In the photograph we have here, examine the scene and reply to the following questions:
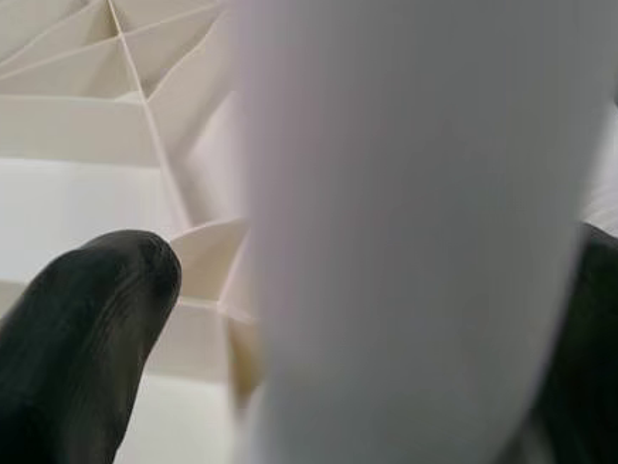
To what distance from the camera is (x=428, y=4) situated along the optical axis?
0.206ft

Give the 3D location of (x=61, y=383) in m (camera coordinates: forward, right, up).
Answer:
(0.060, -0.026, -0.016)

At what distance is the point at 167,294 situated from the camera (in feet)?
0.29

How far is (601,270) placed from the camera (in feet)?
0.24

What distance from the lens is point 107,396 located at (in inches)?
2.64

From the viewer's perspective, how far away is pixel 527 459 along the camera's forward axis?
7.8cm

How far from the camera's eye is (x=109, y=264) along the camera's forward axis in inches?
3.05

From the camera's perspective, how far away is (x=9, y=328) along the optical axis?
65 millimetres

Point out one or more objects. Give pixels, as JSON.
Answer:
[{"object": "leg", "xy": [423, 149]}]

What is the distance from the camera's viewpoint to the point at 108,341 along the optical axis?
2.70 inches
